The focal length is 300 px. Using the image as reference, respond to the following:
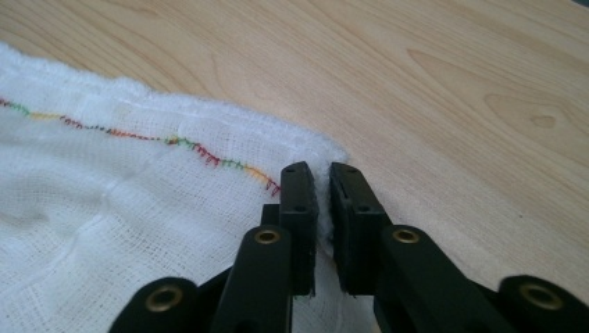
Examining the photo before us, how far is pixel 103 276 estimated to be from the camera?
0.088 m

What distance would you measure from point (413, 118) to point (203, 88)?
0.094 m

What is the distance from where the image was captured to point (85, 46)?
154mm

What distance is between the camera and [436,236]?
10.8 centimetres

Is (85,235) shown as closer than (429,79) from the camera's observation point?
Yes

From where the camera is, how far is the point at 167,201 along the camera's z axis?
97 millimetres

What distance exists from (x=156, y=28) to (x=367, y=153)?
0.126 m

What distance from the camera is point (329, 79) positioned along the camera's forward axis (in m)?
0.137

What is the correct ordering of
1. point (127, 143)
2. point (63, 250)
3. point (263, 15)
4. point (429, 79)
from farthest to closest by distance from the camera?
point (263, 15) > point (429, 79) > point (127, 143) > point (63, 250)

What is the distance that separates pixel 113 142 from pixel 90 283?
52 mm

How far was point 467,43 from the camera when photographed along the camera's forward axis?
0.464ft

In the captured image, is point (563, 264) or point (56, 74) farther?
point (56, 74)

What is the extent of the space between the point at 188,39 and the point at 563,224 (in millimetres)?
178

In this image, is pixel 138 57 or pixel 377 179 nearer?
pixel 377 179

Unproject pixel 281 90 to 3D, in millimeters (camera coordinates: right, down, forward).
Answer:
(-6, -34, 136)

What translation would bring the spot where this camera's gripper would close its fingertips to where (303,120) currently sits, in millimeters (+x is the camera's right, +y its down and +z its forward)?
(-5, -26, 17)

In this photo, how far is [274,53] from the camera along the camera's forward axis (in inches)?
5.72

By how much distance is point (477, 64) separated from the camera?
0.137 meters

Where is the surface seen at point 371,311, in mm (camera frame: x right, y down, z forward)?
(21, 40, 83)

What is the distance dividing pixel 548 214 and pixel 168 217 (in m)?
0.132

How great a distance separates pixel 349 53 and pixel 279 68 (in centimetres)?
3.4

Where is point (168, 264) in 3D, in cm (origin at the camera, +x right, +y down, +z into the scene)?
(-3.7, 2.9, 8.8)

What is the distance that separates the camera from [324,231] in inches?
3.53

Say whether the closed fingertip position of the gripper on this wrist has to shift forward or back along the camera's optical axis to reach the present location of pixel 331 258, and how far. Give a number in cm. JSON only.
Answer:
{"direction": "back", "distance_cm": 2.4}

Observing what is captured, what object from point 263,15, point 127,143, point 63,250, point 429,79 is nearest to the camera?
point 63,250

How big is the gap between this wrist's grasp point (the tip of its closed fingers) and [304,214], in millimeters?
40

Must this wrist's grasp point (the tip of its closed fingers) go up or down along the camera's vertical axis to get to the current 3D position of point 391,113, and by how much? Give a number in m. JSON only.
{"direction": "up", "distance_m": 0.029}
